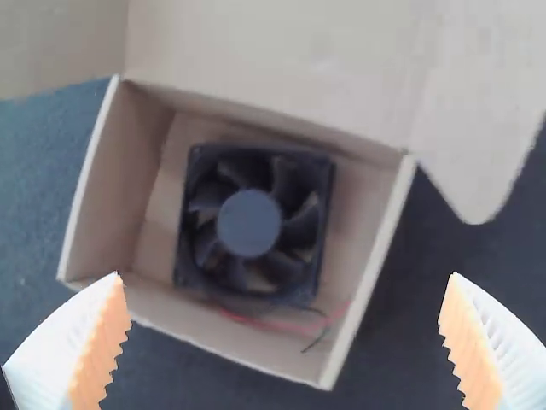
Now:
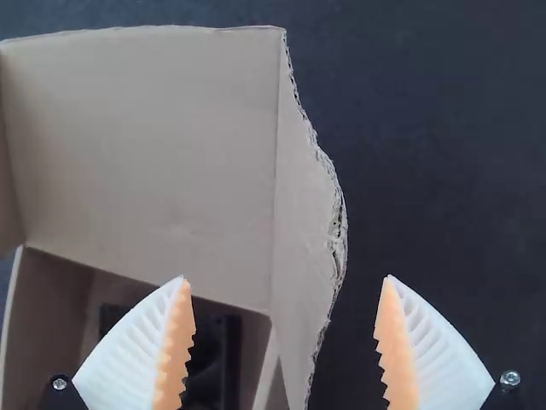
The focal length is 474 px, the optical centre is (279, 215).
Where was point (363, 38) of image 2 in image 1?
out of view
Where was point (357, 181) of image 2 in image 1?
hidden
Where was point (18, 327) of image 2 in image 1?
[101, 168]
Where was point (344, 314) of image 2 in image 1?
hidden
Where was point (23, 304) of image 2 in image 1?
[109, 142]
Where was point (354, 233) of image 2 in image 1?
hidden
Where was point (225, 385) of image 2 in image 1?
[323, 228]
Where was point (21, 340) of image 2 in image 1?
[102, 183]
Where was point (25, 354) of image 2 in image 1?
[103, 200]
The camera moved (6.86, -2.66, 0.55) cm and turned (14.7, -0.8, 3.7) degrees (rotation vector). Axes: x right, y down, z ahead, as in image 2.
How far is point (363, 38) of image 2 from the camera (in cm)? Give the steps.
In image 1: out of view, so can't triangulate
Estimated depth ~ 34.4 cm
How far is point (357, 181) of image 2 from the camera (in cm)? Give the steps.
In image 1: hidden, so can't triangulate
Estimated depth ~ 31.6 cm
